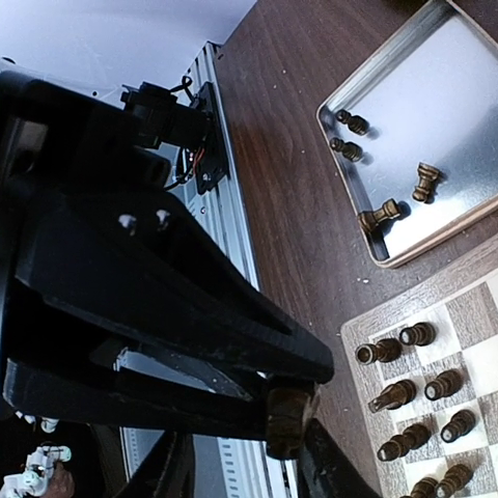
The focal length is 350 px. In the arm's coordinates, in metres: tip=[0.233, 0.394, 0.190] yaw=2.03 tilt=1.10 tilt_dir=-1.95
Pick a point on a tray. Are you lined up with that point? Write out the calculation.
Tray: pixel (463, 104)
Spot straight below the gripper: (428, 386)
Offset right in the picture ≈ 0.048 m
Offset up in the picture ≈ 0.183 m
Picture right, in the arm's axes = (cos(yaw), sin(yaw)) = (cos(2.03), sin(2.03)) = (-0.443, 0.896)
Picture up, in the arm's axes = (-sin(yaw), cos(yaw)) = (-0.896, -0.443)
Move = offset right · picture right + offset up · picture up = 0.048 · (-0.443, 0.896) + 0.183 · (-0.896, -0.443) = (-0.185, -0.038) m
Target = tip + move = (0.233, 0.394) + (-0.185, -0.038) = (0.048, 0.356) m
Distance to move = √((-0.185)² + (-0.038)²) = 0.189 m
Lined up (within 0.02 m)? 0.189 ≥ 0.02, so no
